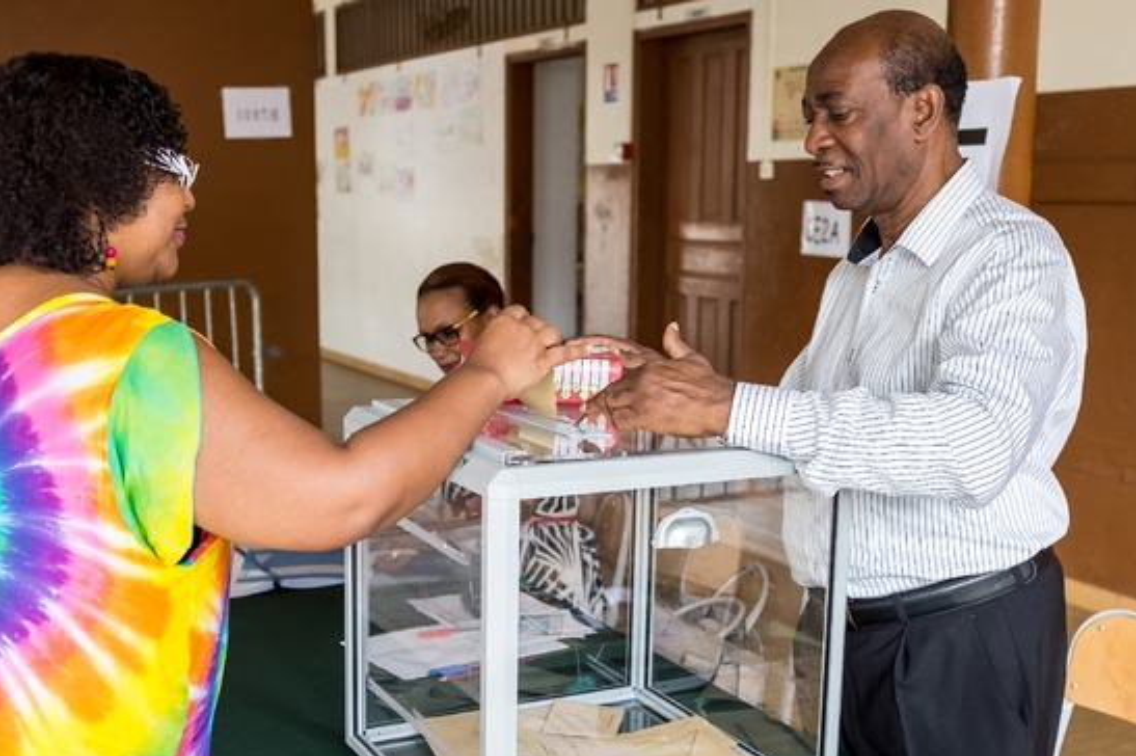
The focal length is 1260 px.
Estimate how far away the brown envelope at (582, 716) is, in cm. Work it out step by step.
Opposite edges: (545, 716), (621, 722)
Real size: about 8.8 cm
Size in pixels = sqrt((621 - 545)^2 + (722 - 716)^2) = 76 px
Distance = focal length * real size / size in pixels = 1260 * 8.8 / 76 = 145.9 cm
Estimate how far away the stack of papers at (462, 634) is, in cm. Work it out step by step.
Opposite edges: (367, 659), (592, 629)
Real size: about 25.2 cm
Size in pixels = sqrt((592 - 367)^2 + (659 - 629)^2) = 227 px
Distance = focal length * real size / size in pixels = 1260 * 25.2 / 227 = 139.9 cm
